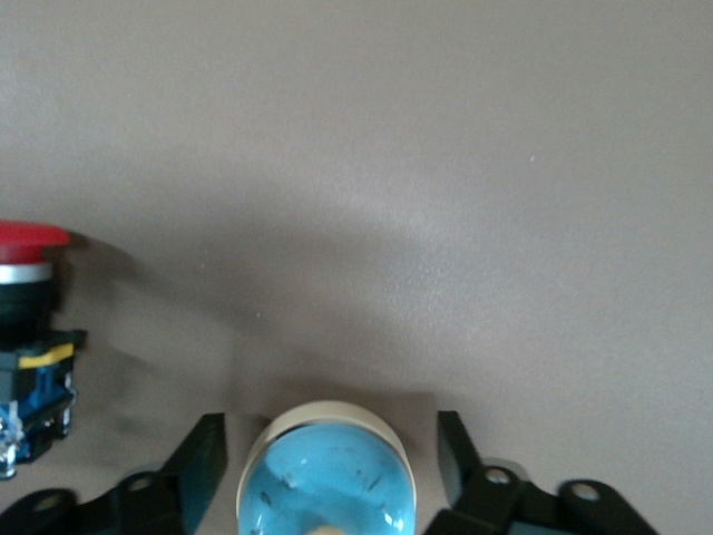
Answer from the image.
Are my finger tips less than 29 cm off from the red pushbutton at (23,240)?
yes
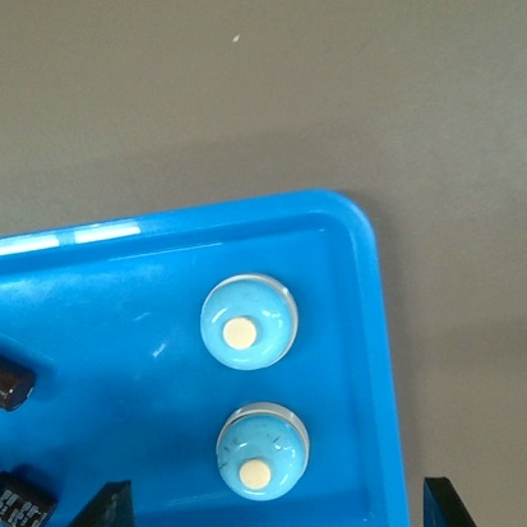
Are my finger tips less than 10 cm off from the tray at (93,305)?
no
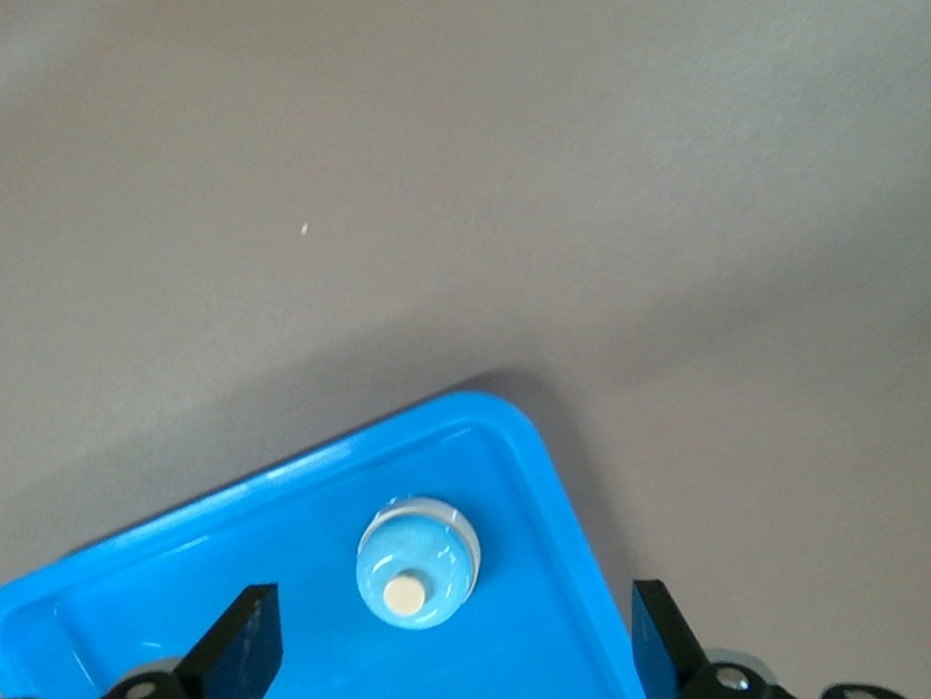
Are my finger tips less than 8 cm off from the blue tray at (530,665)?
no
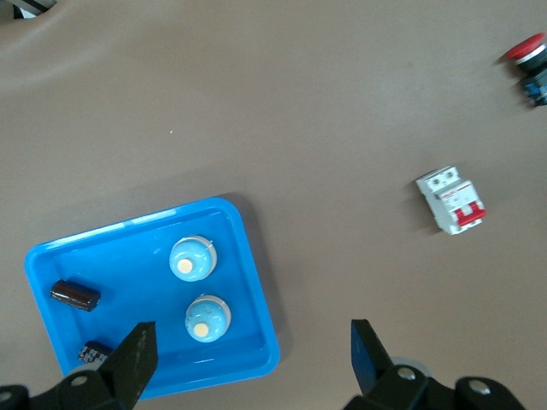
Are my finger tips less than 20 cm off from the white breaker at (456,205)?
no
